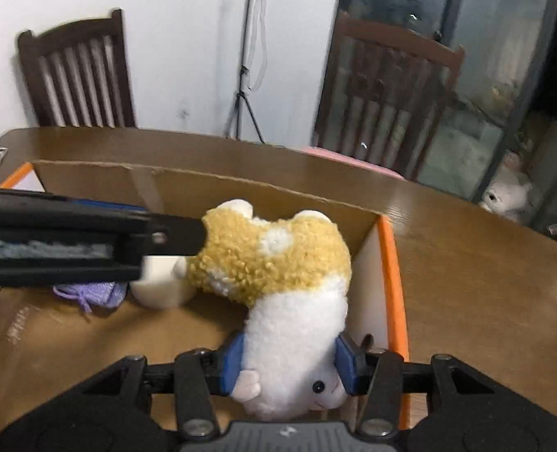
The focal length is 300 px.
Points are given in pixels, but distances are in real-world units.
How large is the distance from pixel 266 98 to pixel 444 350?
1.650 metres

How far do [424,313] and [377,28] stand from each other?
2.829 feet

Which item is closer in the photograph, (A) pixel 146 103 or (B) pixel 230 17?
(A) pixel 146 103

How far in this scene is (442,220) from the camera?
1.081ft

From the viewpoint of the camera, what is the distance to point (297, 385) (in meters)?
0.114

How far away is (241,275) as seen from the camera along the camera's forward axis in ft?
0.510

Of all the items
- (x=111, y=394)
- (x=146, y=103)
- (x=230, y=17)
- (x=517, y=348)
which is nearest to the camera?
(x=111, y=394)

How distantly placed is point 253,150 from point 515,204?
7.407ft

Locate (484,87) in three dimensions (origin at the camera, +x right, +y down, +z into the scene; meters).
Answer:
(1.173, -0.865, 1.340)

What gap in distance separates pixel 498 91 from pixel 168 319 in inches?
77.71

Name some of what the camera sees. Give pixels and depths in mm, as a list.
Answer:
- cardboard box (391, 266): 146 mm
- fluffy yellow-and-white plush toy (288, 283): 132 mm
- purple cloth (88, 293): 172 mm

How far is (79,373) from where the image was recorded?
0.493ft

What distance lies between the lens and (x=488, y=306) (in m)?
0.234

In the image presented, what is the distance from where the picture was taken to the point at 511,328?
215 millimetres

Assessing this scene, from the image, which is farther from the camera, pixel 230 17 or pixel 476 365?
pixel 230 17

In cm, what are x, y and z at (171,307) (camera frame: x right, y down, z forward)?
(-7.6, 5.6, 20.0)

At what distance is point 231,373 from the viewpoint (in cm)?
10.2

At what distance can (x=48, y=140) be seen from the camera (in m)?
0.418
